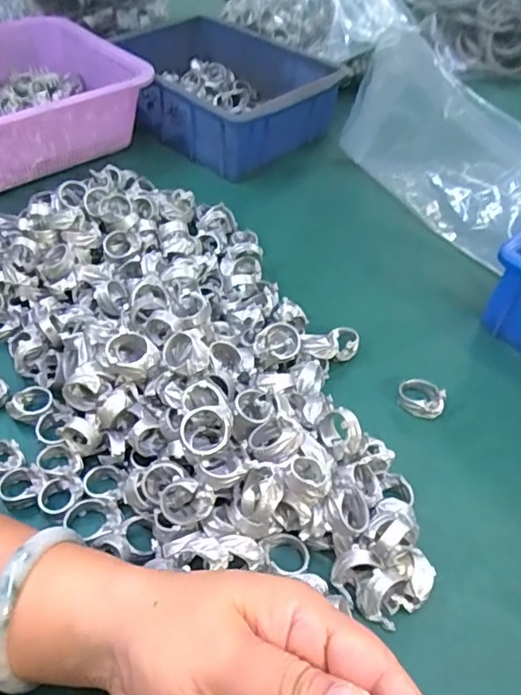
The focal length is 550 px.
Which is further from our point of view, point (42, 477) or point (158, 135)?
point (158, 135)

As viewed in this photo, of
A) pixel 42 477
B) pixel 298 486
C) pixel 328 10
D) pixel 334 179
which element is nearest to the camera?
pixel 298 486

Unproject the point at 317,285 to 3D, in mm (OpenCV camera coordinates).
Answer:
(48, -52, 477)

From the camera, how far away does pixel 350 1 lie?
0.692 meters

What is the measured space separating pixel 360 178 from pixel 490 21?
372 mm

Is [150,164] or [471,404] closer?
[471,404]

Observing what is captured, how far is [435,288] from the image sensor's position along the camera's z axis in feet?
1.615

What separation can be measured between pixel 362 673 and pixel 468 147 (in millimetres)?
512

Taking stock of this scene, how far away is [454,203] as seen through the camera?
1.625ft

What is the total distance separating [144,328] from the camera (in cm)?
34.8

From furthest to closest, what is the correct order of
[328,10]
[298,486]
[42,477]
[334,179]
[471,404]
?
1. [328,10]
2. [334,179]
3. [471,404]
4. [42,477]
5. [298,486]

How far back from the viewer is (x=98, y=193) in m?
0.448

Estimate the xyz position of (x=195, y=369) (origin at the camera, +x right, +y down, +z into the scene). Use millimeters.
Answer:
(-38, 13, 320)

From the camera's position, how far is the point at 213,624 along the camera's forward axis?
0.186m

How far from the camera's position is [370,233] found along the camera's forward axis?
0.546m

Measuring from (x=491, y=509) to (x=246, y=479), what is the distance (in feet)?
0.507

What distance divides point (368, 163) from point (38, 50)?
373mm

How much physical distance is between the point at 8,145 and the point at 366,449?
17.93 inches

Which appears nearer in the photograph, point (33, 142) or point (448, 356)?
point (448, 356)

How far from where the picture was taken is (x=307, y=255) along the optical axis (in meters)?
0.505

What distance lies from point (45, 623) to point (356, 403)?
247 mm

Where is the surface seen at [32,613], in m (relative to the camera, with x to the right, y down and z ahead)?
(-0.089, 0.104, 0.207)

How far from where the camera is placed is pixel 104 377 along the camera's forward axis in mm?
338
